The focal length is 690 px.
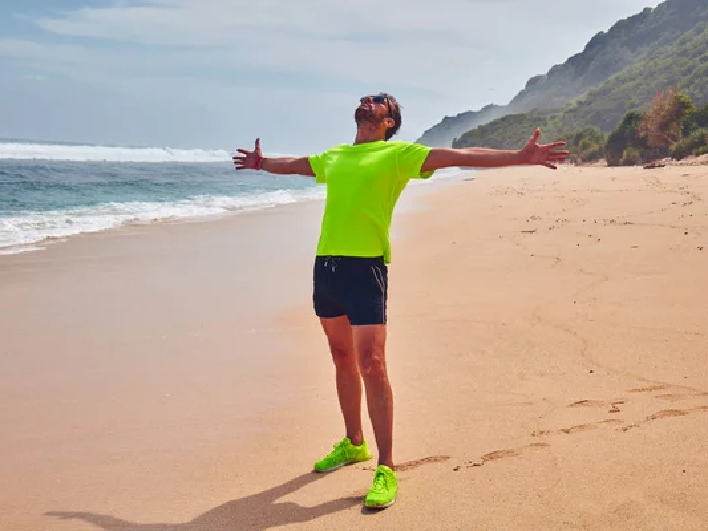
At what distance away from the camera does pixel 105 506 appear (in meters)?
3.10

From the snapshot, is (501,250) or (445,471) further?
(501,250)

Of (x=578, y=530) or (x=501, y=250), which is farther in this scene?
(x=501, y=250)

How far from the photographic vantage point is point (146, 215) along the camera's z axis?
17.8 meters

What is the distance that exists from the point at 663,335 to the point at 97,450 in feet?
12.7

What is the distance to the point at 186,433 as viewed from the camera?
3.89 m

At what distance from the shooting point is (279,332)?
19.8ft

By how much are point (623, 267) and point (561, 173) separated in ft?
83.0

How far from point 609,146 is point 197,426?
4274 cm

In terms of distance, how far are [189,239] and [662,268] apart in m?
8.32

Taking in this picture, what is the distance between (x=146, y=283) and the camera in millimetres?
8310

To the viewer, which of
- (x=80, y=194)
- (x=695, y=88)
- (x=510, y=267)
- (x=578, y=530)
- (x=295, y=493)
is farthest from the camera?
(x=695, y=88)

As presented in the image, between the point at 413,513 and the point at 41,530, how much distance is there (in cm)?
156

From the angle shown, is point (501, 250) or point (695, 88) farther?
point (695, 88)

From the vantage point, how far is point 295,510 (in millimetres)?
3025

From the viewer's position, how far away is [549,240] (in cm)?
961

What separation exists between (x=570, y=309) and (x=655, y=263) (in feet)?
6.29

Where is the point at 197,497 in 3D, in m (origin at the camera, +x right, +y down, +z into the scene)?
(-0.72, 1.06, 3.16)

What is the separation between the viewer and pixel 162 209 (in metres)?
19.8

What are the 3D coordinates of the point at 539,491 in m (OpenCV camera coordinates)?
(0.79, 0.96, 2.93)

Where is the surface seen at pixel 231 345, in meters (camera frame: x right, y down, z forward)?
(-0.99, 0.65, 5.60)

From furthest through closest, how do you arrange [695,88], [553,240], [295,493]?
[695,88] → [553,240] → [295,493]

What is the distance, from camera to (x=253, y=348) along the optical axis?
18.2ft
